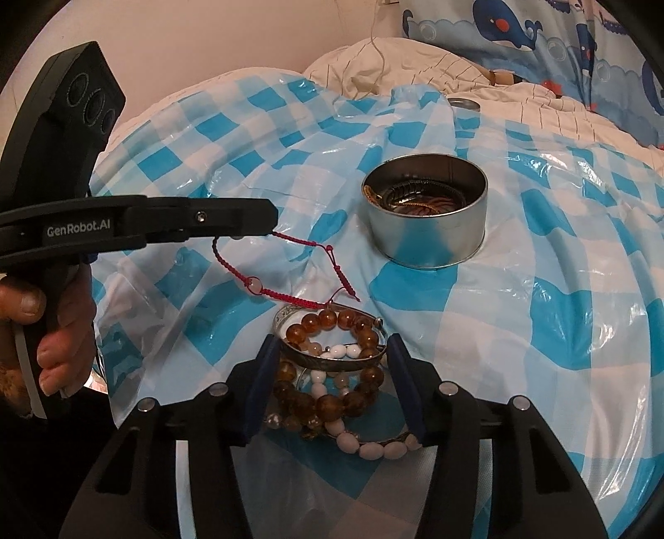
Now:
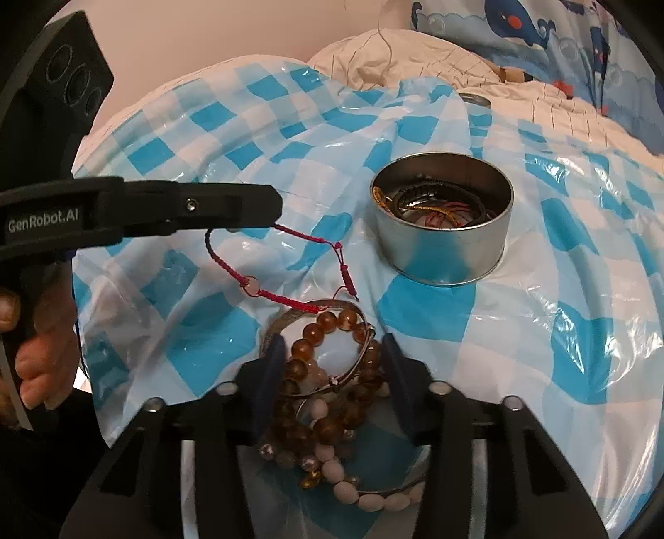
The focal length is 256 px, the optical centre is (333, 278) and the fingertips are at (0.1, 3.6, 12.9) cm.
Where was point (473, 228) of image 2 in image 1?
[450, 214]
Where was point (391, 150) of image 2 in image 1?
[381, 154]
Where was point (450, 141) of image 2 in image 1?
[437, 144]
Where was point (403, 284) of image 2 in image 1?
[393, 269]
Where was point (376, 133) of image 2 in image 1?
[368, 139]
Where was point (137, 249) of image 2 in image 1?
[152, 248]
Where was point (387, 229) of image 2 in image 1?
[377, 221]
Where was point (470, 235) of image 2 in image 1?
[448, 221]
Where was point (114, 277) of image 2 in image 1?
[129, 273]
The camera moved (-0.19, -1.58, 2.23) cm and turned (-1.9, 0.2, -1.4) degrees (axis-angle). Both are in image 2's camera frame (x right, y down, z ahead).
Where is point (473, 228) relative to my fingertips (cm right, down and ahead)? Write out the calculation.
Same point in image 1: (450, 214)
Lens distortion: too large to triangulate
Depth: about 11.7 cm
Right of the camera: about 7.3 cm
Down from the camera: about -2.6 cm
From the fingertips = (right, down, depth) - fingertips = (7.3, -2.6, 11.7) - (0.1, 3.6, 12.9) = (7.2, -6.2, -1.2) cm
Would the fingertips close on that exact spot? no
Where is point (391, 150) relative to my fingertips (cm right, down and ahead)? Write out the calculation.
Same point in image 1: (381, 154)
Lens distortion: too large to triangulate
Depth: about 23.1 cm
Right of the camera: about 5.8 cm
Down from the camera: about -13.0 cm
From the fingertips = (right, down, depth) - fingertips = (5.8, -13.0, 23.1) - (0.1, 3.6, 12.9) = (5.7, -16.6, 10.2) cm
Would the fingertips close on that exact spot? no
